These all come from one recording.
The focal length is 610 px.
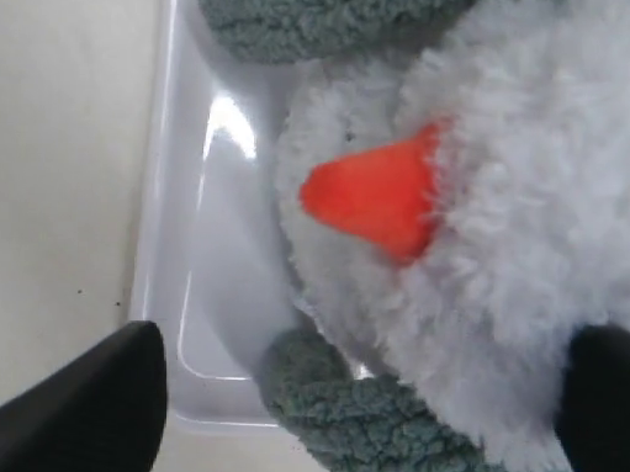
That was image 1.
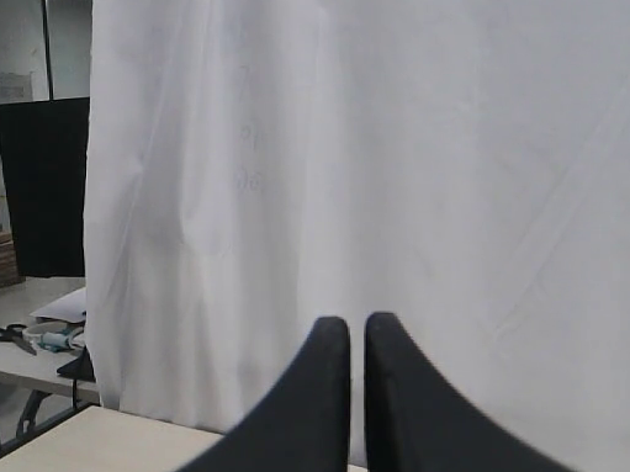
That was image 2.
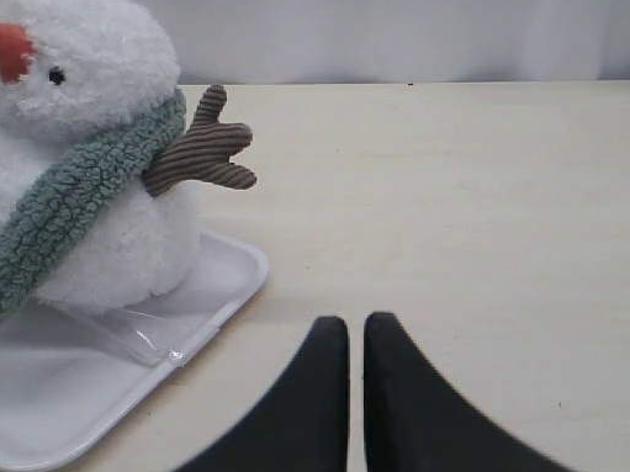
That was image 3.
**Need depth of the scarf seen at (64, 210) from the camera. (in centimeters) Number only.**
30.6

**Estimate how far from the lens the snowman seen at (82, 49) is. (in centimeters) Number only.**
31.5

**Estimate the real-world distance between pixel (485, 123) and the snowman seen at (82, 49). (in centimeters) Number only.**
42.9

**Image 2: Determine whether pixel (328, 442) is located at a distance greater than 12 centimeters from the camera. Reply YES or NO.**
NO

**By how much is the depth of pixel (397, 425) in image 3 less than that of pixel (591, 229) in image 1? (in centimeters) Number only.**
3.0

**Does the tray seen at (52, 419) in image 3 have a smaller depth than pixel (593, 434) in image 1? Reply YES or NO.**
NO

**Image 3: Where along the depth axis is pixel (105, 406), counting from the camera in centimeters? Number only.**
33.7

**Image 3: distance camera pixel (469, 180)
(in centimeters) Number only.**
53.3

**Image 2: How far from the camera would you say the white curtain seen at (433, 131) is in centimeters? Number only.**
75.3

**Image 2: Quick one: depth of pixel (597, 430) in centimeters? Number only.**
74.8

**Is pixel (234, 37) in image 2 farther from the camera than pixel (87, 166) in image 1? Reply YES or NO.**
YES

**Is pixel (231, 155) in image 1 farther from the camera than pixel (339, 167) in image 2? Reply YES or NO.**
NO

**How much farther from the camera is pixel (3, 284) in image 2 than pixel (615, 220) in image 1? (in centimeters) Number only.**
405.2

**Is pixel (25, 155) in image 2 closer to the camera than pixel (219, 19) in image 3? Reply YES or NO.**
NO

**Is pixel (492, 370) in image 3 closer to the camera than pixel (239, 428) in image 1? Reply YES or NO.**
NO

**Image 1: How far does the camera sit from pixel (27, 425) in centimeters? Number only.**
8.0

